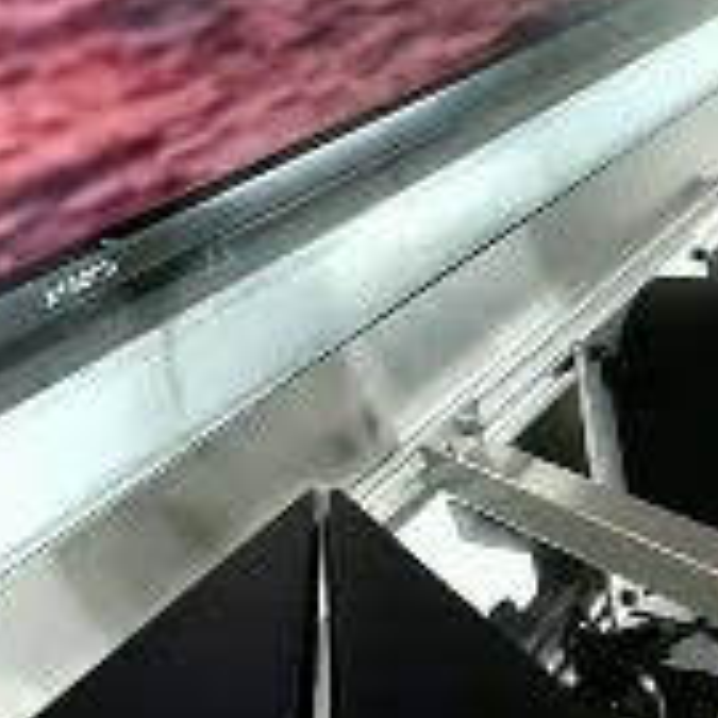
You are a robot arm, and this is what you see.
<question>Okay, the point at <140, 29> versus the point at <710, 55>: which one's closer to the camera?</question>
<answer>point at <140, 29></answer>
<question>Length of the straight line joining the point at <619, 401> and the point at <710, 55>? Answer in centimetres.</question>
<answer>24.3</answer>
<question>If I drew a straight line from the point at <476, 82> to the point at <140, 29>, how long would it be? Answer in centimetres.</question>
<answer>19.5</answer>
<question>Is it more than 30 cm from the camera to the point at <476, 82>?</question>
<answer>Yes.</answer>
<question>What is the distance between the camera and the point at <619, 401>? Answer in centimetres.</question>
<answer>60.0</answer>
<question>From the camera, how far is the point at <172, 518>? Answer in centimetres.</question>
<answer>39.9</answer>
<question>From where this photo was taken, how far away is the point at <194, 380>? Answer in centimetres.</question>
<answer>40.0</answer>
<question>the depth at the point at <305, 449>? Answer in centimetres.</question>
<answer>45.3</answer>
